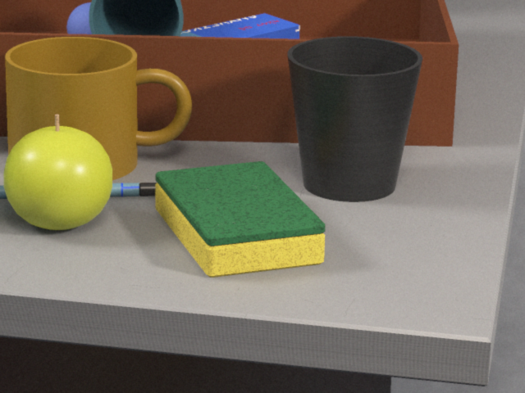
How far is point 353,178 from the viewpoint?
1163 millimetres

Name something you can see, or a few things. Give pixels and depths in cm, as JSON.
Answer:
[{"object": "mug", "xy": [87, 94], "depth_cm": 116.8}, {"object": "sponge", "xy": [239, 219], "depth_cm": 107.2}]

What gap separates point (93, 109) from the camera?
3.848 feet

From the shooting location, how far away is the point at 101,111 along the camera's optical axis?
3.859 feet

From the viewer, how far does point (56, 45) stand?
1238 mm

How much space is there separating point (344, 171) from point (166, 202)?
0.396ft

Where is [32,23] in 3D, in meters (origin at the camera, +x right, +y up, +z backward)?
(-0.192, 0.145, -1.508)

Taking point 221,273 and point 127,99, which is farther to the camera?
point 127,99

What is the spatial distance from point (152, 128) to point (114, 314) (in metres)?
0.273

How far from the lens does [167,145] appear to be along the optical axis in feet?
4.151

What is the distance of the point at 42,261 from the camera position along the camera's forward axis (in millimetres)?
1072

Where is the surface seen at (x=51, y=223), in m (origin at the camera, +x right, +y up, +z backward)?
(-0.128, -0.017, -1.097)

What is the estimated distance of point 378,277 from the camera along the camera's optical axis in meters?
1.062

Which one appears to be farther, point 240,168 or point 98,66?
point 98,66

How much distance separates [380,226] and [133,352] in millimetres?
1852

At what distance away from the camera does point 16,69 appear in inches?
46.23

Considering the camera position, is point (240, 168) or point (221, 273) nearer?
point (221, 273)

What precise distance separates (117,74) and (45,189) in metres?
0.125
